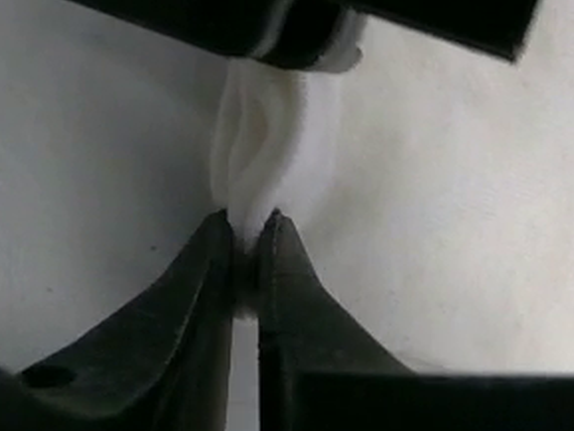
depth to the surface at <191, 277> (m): 0.11
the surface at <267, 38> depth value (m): 0.06
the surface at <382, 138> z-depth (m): 0.17
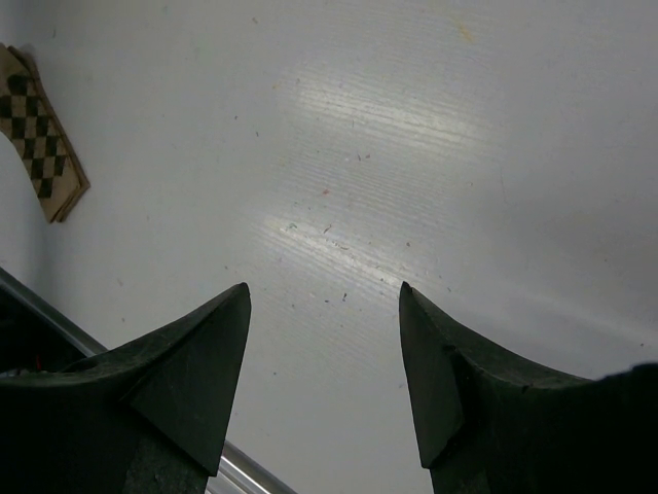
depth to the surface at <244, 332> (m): 0.14
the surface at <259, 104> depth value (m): 0.32
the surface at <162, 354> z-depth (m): 0.08
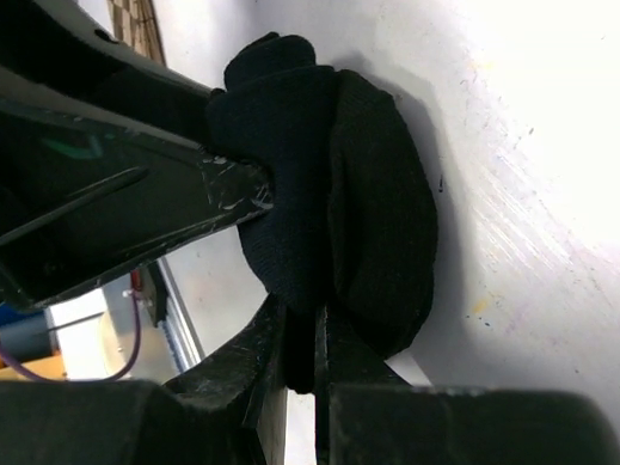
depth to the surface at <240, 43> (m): 0.20
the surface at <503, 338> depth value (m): 0.11
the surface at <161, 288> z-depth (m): 0.43
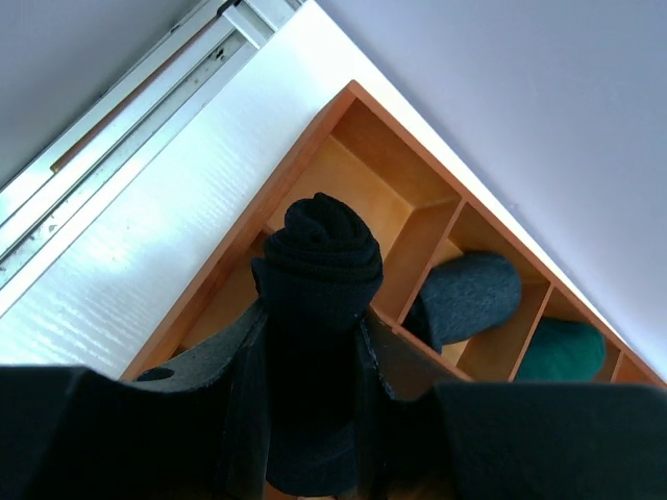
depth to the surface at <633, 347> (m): 0.35
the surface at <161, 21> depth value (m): 0.21
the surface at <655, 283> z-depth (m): 0.27
